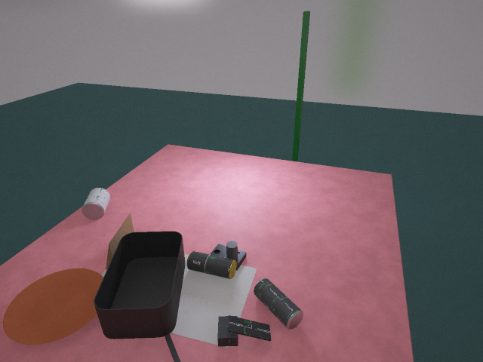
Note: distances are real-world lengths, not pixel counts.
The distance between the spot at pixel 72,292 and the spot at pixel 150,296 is 21.0 cm.
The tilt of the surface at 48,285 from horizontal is 24 degrees.
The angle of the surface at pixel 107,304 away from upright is 1 degree.
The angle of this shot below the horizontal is 29 degrees.
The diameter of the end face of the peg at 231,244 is 3.2 cm.
